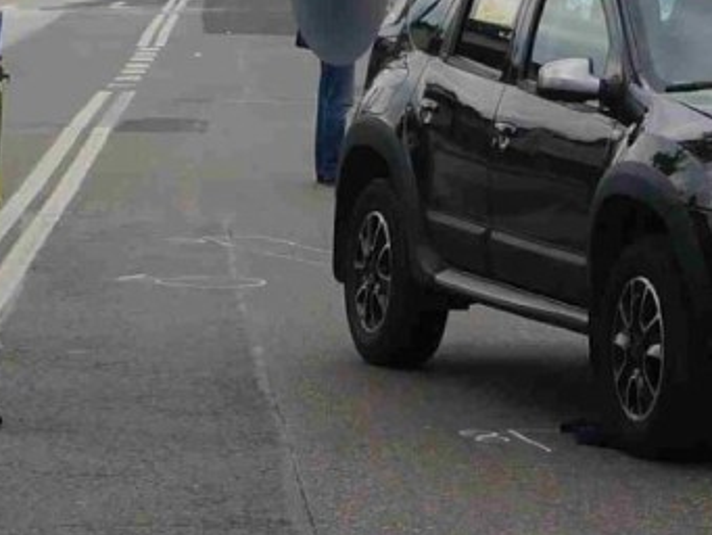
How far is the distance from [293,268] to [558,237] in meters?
5.35

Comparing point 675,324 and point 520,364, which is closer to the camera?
point 675,324

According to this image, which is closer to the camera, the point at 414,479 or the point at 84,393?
the point at 414,479

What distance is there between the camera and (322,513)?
880 centimetres

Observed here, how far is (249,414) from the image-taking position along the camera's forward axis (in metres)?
10.7

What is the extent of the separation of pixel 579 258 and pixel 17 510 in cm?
239

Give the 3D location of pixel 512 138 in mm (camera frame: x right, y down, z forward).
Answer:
(526, -431, 10933)

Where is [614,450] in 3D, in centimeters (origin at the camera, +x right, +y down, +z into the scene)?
(80, 56, 1002)

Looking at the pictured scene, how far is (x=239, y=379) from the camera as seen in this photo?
460 inches

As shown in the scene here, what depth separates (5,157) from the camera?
23.3m

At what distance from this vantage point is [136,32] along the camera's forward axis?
5053 centimetres

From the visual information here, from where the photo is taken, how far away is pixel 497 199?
11046mm

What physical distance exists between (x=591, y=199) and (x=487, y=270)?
3.27 feet

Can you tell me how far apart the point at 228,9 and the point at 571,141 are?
54232 millimetres

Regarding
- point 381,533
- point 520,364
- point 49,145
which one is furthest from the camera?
point 49,145

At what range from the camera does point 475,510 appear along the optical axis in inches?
349

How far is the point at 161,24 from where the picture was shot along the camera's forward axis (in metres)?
54.4

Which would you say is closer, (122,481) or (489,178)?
(122,481)

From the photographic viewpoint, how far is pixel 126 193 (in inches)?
797

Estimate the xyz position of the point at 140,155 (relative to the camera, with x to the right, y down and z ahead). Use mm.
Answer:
(-1566, -813, 23695)

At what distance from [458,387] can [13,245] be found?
5.48 meters

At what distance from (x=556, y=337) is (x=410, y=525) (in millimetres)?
4576

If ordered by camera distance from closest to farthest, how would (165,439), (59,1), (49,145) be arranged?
(165,439) < (49,145) < (59,1)
